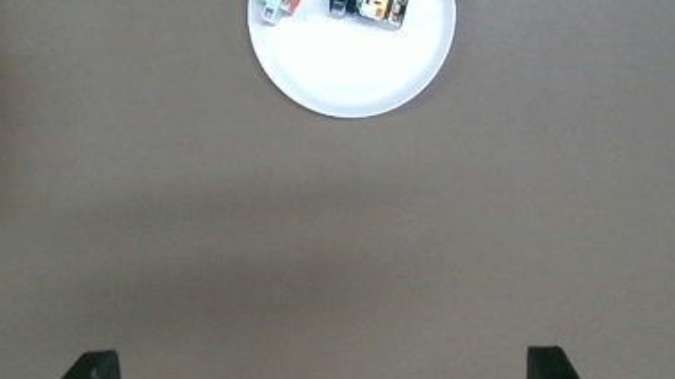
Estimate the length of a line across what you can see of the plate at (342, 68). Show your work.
Actual size ≈ 18.6 cm
Edges: (248, 13), (455, 13)
Size in the image = 455 − 248 = 207 px
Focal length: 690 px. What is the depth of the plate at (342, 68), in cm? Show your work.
Distance from the camera = focal length × actual size / size in the image = 690 × 18.6 / 207 = 62.0 cm
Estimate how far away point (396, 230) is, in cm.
64.1
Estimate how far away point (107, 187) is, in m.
0.646
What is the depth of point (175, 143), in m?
0.642
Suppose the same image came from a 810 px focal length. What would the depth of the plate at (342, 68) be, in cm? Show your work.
Distance from the camera = focal length × actual size / size in the image = 810 × 18.6 / 207 = 72.8 cm
